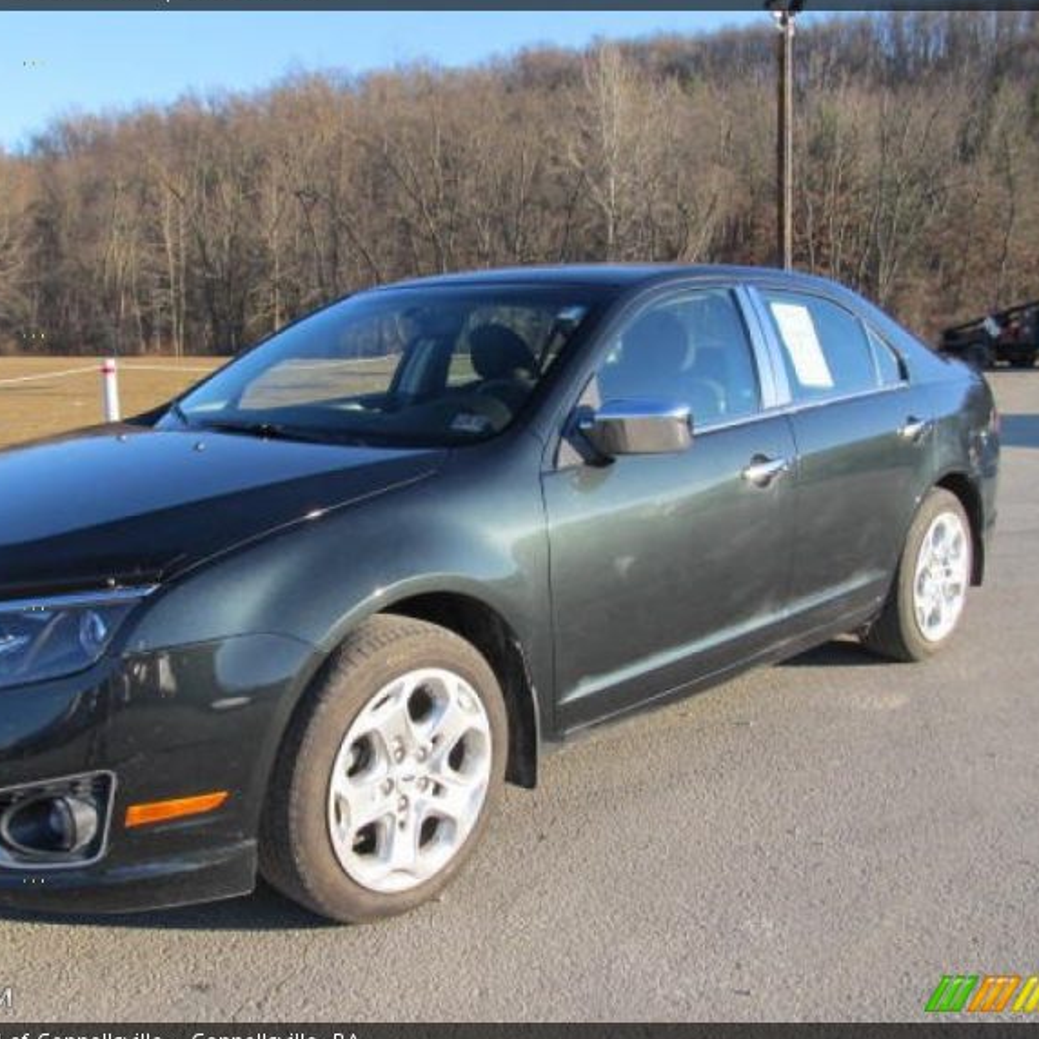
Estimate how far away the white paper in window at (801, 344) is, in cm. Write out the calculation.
Edge pixels: (786, 301), (819, 389)
Physical size ≈ 34.9 cm
Apparent size = √((819 − 786)² + (389 − 301)²) = 94 px
Focal length ≈ 1230 px
Distance from the camera = focal length × physical size ÷ apparent size = 1230 × 34.9 ÷ 94 = 456.7 cm
